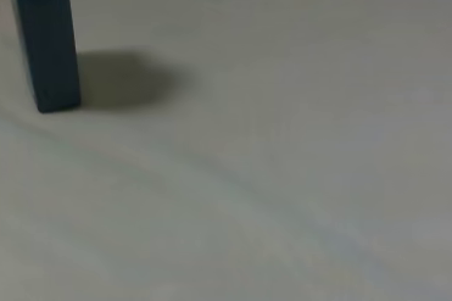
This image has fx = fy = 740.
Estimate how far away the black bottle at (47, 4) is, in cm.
46.2
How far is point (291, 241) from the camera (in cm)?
46.5
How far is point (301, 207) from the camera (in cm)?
48.2
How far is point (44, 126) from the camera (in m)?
0.53
